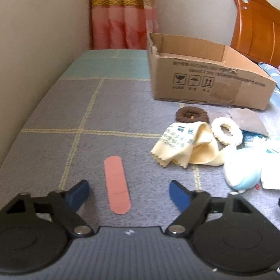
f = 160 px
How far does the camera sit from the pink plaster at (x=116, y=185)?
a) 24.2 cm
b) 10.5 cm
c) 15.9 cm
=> c) 15.9 cm
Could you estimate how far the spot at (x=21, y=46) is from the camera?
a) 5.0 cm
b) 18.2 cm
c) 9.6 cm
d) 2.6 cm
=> b) 18.2 cm
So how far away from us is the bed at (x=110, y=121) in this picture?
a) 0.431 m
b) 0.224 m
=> b) 0.224 m
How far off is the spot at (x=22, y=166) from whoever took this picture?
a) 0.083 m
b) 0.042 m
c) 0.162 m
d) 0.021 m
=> c) 0.162 m
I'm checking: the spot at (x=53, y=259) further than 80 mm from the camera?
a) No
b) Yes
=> a) No
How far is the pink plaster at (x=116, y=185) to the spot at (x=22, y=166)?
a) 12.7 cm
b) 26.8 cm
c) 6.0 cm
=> a) 12.7 cm
